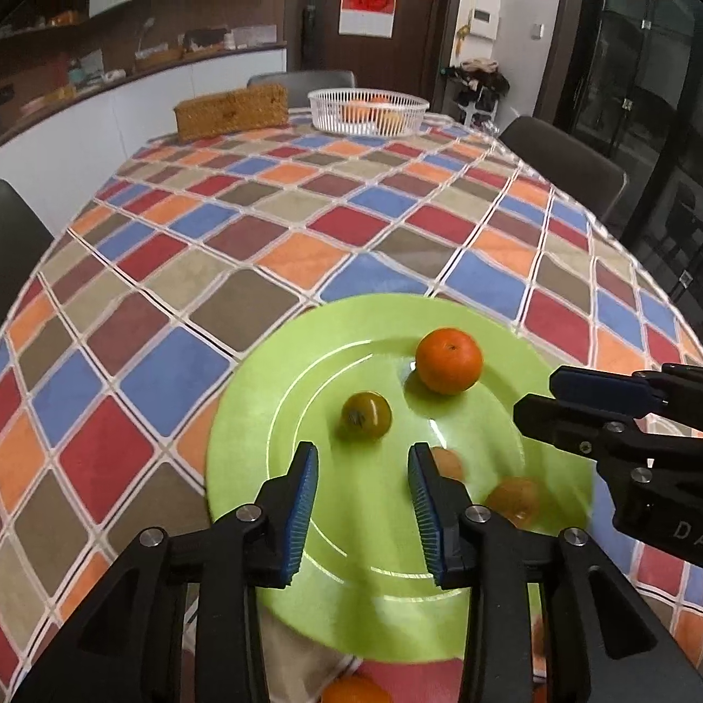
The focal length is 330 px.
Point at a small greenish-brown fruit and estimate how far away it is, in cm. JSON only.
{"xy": [365, 415], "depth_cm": 16.6}
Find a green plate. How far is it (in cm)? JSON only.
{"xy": [556, 487], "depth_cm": 16.0}
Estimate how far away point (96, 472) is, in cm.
15.4
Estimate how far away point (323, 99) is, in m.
0.493
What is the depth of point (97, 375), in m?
0.195
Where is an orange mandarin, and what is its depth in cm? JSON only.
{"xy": [448, 358], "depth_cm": 18.3}
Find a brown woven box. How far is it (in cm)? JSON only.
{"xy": [231, 112], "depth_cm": 51.4}
